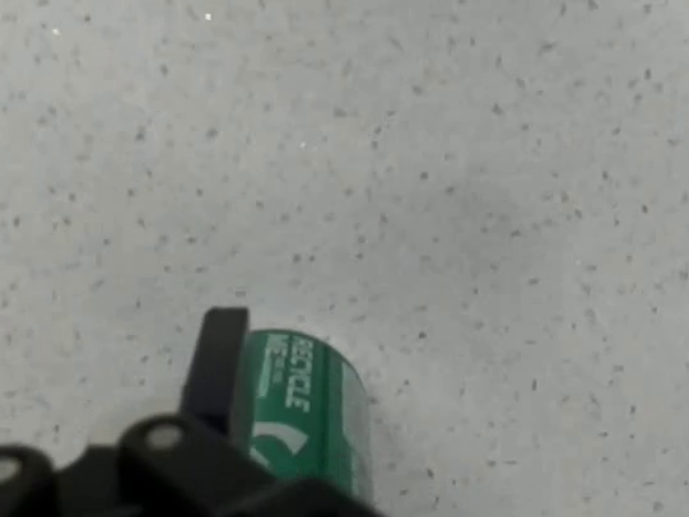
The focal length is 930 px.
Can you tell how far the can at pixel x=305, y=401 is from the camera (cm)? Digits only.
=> 25.1
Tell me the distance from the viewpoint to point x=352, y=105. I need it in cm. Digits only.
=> 26.2
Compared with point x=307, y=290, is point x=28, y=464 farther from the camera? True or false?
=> false
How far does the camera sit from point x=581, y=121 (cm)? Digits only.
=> 26.4
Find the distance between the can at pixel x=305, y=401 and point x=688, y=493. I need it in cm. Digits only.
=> 13.9
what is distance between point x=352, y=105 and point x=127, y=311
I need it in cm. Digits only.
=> 9.3
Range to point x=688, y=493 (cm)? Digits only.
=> 30.6
